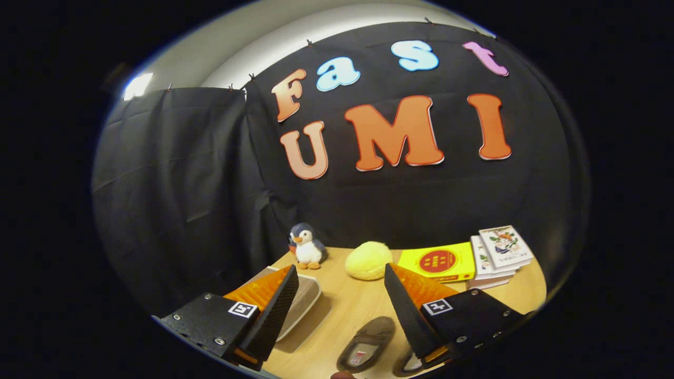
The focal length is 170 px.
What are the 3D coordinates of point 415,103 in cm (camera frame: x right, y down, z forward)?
(27.8, -40.5, 53.0)

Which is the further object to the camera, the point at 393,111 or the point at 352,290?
the point at 393,111

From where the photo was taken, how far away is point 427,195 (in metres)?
0.640

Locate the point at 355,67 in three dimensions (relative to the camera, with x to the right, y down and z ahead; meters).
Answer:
(0.056, -0.680, 0.580)

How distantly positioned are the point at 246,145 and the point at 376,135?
0.883m

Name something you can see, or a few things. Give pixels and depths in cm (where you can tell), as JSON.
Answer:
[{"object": "toy penguin", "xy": [307, 246], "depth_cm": 65.9}, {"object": "wooden table", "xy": [337, 316], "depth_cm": 38.7}, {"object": "grey-brown shoe", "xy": [367, 343]}, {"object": "yellow plush ball", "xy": [368, 260], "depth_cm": 51.4}, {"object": "box", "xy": [303, 302], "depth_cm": 30.9}, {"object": "yellow book", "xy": [438, 261], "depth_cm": 46.0}]

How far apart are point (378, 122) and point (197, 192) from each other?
3.195 ft

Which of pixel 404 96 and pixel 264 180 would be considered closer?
pixel 404 96

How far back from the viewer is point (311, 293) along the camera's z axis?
345 millimetres

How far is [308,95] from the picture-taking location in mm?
741

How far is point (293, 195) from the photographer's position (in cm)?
103.5

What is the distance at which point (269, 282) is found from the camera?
0.350ft

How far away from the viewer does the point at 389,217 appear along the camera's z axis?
2.472ft

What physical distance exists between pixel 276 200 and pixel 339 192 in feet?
1.631

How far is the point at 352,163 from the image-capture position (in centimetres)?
75.2

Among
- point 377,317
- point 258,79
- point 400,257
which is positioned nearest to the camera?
point 377,317

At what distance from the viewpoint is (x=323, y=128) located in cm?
76.3

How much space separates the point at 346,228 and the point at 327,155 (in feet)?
1.442
